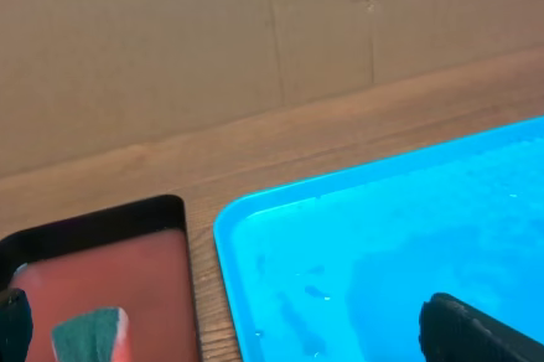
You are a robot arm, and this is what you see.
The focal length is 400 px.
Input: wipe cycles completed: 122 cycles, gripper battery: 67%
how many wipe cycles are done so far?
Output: 122 wipe cycles have been completed.
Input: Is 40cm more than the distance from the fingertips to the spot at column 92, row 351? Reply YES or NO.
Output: YES
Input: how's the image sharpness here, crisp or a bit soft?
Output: It's a bit soft, with fine detail smeared.
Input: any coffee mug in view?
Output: No, no mug in view.
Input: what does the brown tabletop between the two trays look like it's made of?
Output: Wood, or a wood-look finish.
